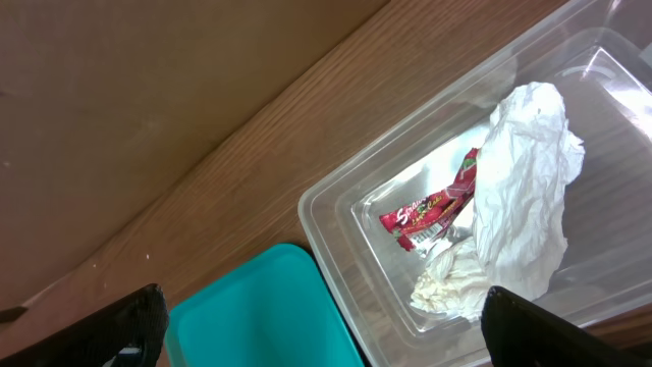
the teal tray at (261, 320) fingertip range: 39.6 cm
